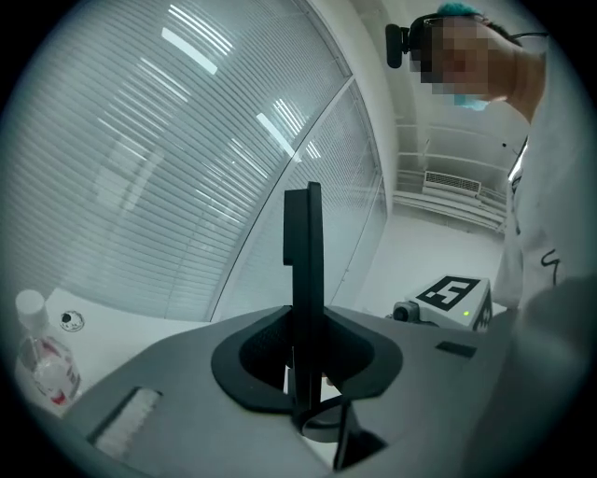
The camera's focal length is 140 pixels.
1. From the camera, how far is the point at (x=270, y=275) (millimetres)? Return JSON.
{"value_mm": 612}
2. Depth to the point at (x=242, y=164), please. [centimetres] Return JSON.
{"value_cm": 39.4}
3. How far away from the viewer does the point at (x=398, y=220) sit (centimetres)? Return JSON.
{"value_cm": 210.5}
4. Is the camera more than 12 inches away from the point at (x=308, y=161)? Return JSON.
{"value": true}
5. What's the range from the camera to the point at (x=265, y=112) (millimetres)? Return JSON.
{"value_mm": 380}
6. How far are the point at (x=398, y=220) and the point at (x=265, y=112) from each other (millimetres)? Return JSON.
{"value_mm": 2500}
